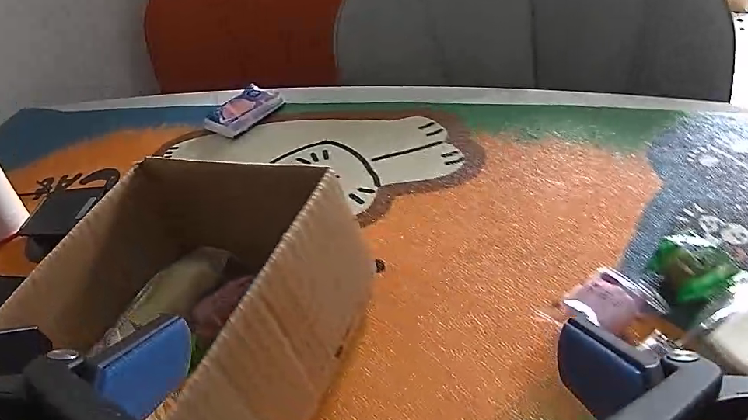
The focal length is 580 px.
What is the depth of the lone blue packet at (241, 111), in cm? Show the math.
Actual size ≈ 7.3 cm
Edges: (212, 132), (271, 92)
Size in pixels = √((271 − 212)² + (132 − 92)²) = 71 px
Depth = focal length × actual size / size in pixels = 580 × 7.3 / 71 = 59.6 cm
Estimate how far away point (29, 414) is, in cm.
7.5
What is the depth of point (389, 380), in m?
0.305
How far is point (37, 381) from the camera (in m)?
0.077
